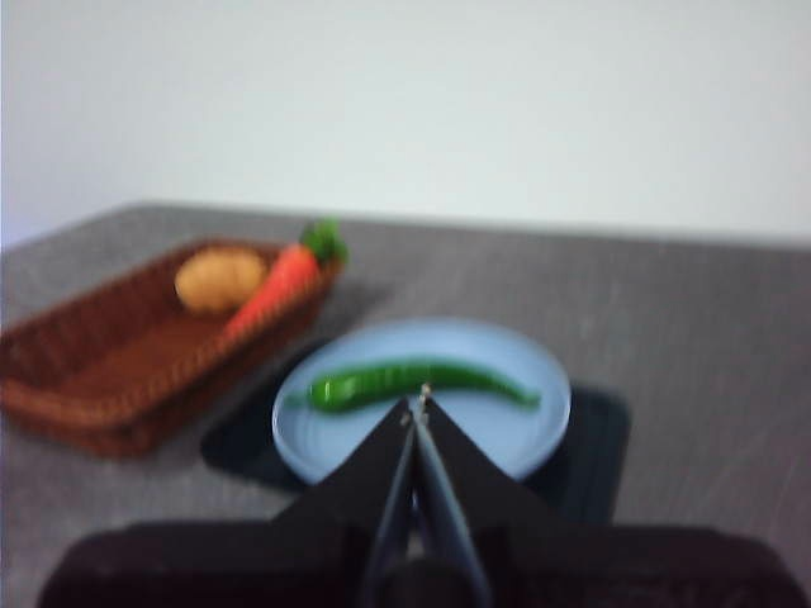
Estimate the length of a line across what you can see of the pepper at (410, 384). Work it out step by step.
True size ≈ 14.8 cm
Endpoints: (309, 388), (512, 381)
Size in pixels = √((512 − 309)² + (388 − 381)²) = 203 px
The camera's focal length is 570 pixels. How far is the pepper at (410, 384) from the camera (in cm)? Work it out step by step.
Depth = focal length × true size ÷ size in pixels = 570 × 14.8 ÷ 203 = 41.6 cm
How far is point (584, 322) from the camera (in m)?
0.53
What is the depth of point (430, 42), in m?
0.72
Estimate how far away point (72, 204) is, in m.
1.08
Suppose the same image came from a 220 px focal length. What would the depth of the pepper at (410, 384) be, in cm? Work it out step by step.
Depth = focal length × true size ÷ size in pixels = 220 × 14.8 ÷ 203 = 16.0 cm
